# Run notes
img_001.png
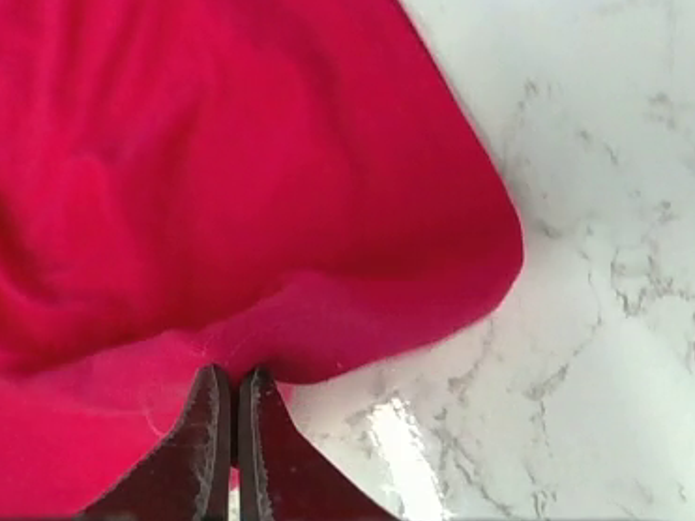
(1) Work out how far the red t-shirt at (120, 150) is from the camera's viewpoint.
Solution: 31.9 centimetres.
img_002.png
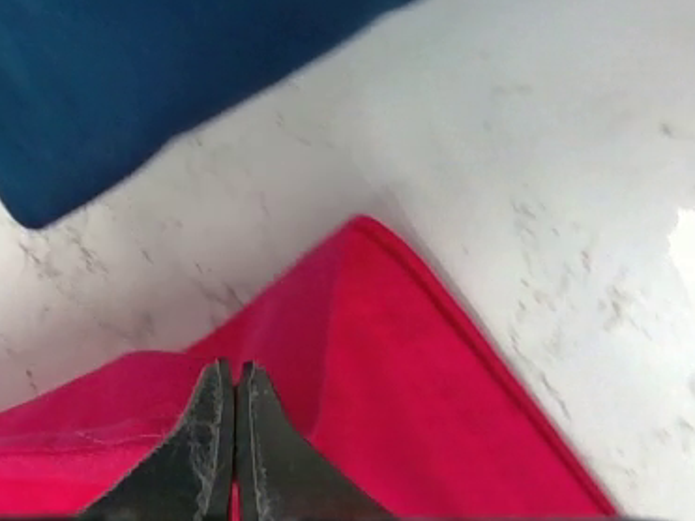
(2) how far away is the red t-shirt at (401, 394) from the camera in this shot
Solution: 22.2 centimetres.
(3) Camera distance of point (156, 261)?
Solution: 24.5 centimetres.
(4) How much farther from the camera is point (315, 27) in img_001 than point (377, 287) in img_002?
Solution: 6.8 centimetres.
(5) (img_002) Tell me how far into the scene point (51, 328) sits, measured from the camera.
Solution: 26.7 centimetres.
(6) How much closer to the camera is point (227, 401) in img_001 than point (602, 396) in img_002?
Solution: 8.7 centimetres.
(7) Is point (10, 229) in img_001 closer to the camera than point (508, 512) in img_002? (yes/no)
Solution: No.
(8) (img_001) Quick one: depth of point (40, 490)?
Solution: 31.9 centimetres.
